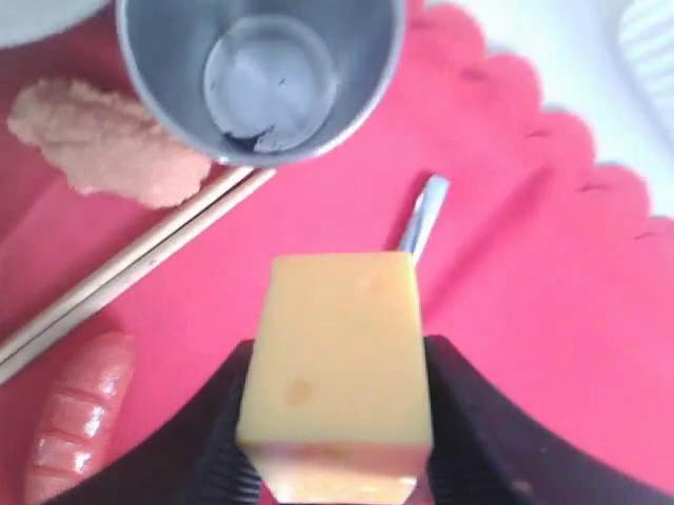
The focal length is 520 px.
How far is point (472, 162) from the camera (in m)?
0.232
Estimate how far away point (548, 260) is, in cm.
24.0
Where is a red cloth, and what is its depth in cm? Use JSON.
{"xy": [546, 268], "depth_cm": 24.0}
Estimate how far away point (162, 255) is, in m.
0.222
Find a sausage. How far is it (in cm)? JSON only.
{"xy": [82, 404], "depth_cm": 20.6}
